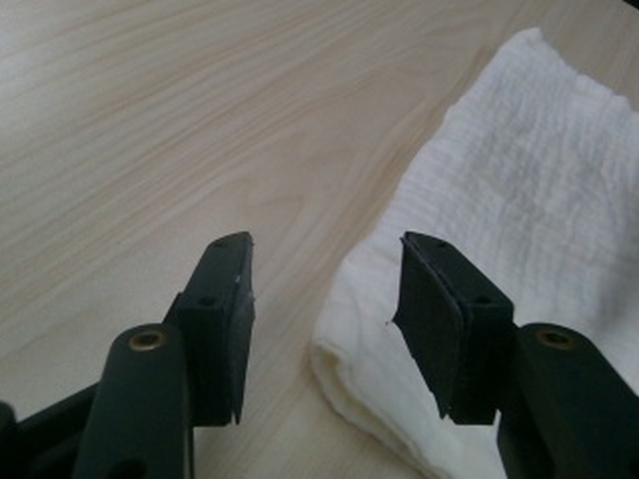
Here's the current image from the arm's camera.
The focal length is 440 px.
Q: Compute the depth of the spot at <382, 140> in camera coordinates.
A: Approximately 21.7 cm
Q: Looking at this photo, is the spot at <14, 88> farther from the camera than the spot at <346, 108>? (yes/no)
A: No
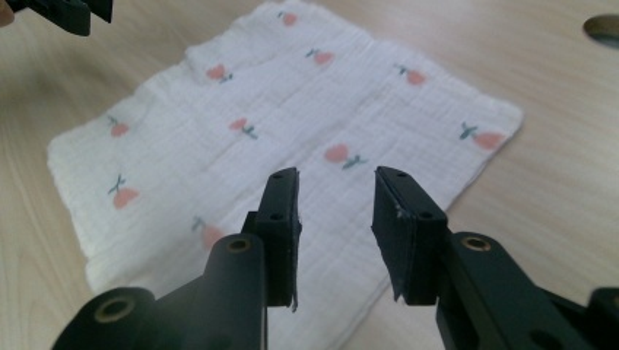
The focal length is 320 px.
Q: Compute the depth of the spot at <67, 136> in camera coordinates.
A: Approximately 26.6 cm
Q: Looking at this photo, is the spot at <292, 110> farther from the camera than the spot at <346, 229>? (yes/no)
A: Yes
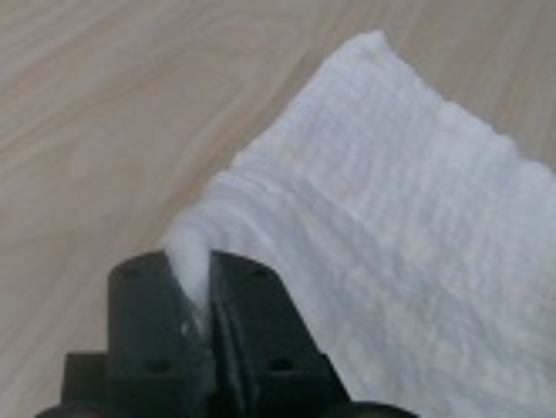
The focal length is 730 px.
Q: Compute the depth of the spot at <42, 247> in camera coordinates.
A: Approximately 20.5 cm
Q: Looking at this photo, is the spot at <102, 15> farther from the camera than the spot at <453, 65>? (yes/no)
A: No
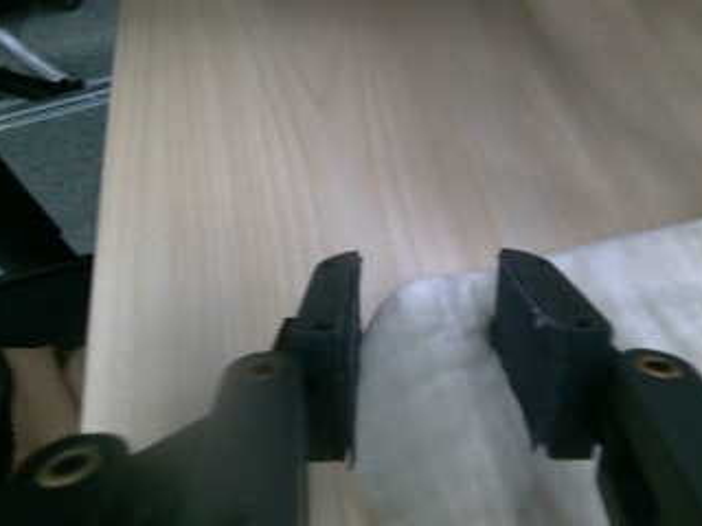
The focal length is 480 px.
Q: Compute the depth of the spot at <479, 123> in camera coordinates.
A: Approximately 14.0 cm
Q: Looking at this photo, is the spot at <143, 393> farther from the camera than the spot at <323, 23>? (yes/no)
A: No
